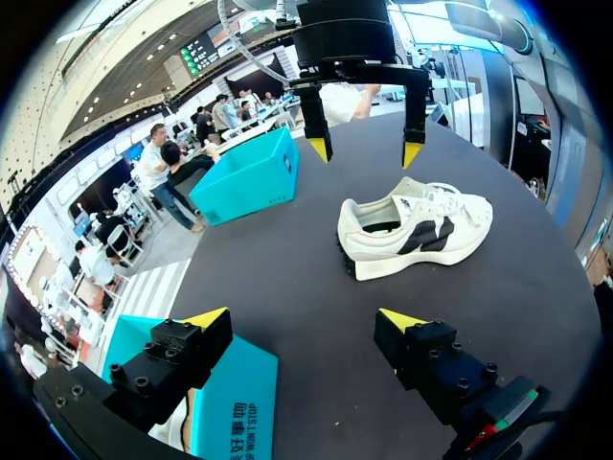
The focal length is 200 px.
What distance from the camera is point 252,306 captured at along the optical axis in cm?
35.1

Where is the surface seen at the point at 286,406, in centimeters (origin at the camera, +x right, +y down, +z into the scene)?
(-2.4, 23.5, 20.2)

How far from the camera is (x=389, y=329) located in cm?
8.9

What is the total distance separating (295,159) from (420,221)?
1.838ft

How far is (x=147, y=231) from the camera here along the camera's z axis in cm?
377.0

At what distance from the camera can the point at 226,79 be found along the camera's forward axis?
17.664ft

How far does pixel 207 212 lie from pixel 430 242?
0.60m

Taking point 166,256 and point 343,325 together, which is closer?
point 343,325

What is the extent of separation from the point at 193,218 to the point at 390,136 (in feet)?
8.85

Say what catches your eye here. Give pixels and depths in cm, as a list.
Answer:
- shoe (412, 225): 23.7 cm

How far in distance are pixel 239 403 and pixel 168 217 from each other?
459.4 centimetres

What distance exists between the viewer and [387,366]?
203 millimetres

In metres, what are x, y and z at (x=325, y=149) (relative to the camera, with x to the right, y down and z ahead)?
(0.023, -0.094, 0.211)

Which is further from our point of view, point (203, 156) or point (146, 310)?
point (146, 310)

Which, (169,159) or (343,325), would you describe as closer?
(343,325)

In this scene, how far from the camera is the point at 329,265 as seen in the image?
35.7cm

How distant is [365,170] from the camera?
54.4cm

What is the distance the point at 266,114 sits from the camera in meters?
3.06
